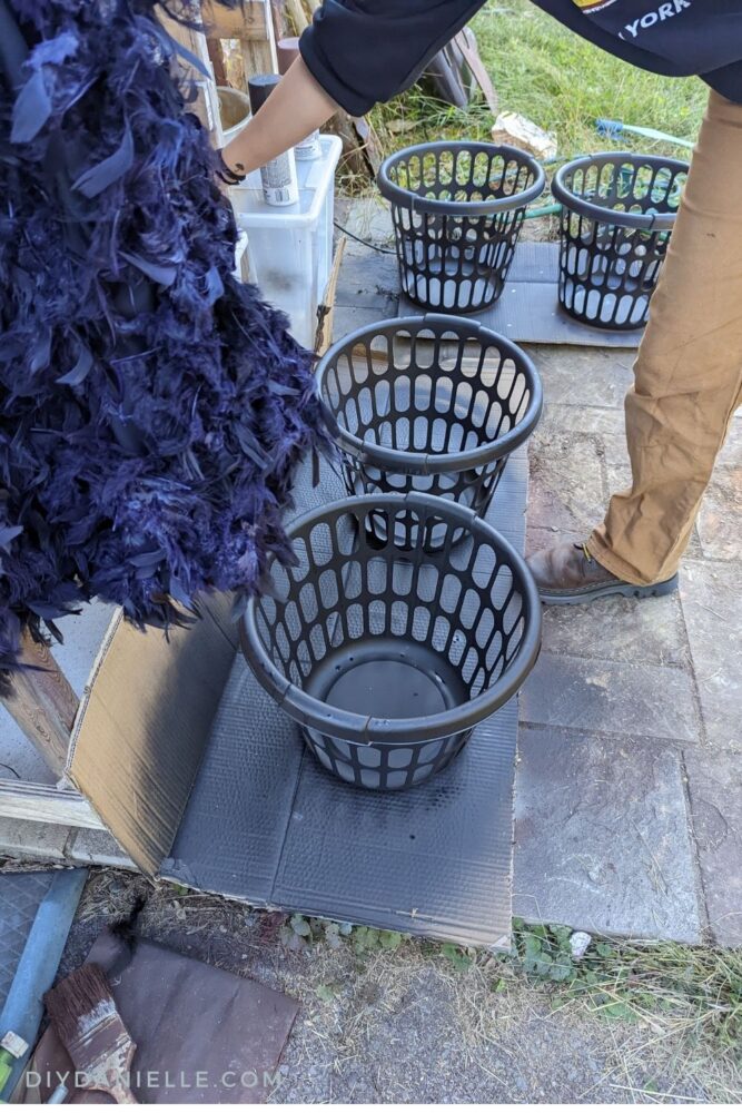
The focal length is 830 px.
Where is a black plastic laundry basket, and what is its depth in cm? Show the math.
Position in the image: (393, 637)
Endpoints: (302, 726), (497, 534)
Apparent size = sqrt((497 - 302)^2 + (726 - 534)^2) = 274 px
Real size: about 42.1 cm
Distance from the camera = focal length * real size / apparent size = 830 * 42.1 / 274 = 127.5 cm
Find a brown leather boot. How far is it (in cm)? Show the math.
Position in the image: (583, 578)
Endpoints: (528, 567), (674, 590)
Apparent size = sqrt((674 - 528)^2 + (590 - 567)^2) = 148 px
Real size: about 24.9 cm
Distance from the camera = focal length * real size / apparent size = 830 * 24.9 / 148 = 139.6 cm
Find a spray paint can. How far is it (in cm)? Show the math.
Position in the image: (284, 163)
Endpoints: (258, 74), (285, 204)
Apparent size = sqrt((285 - 258)^2 + (204 - 74)^2) = 133 px
Real size: about 22.7 cm
Distance from the camera = focal length * real size / apparent size = 830 * 22.7 / 133 = 141.7 cm
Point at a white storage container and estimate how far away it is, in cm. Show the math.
Position in the image: (294, 238)
Endpoints: (300, 343), (320, 136)
Apparent size = sqrt((320 - 300)^2 + (343 - 136)^2) = 208 px
Real size: about 38.0 cm
Distance from the camera = focal length * real size / apparent size = 830 * 38.0 / 208 = 151.6 cm
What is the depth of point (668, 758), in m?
1.238
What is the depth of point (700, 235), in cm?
105.9
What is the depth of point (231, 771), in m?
1.183
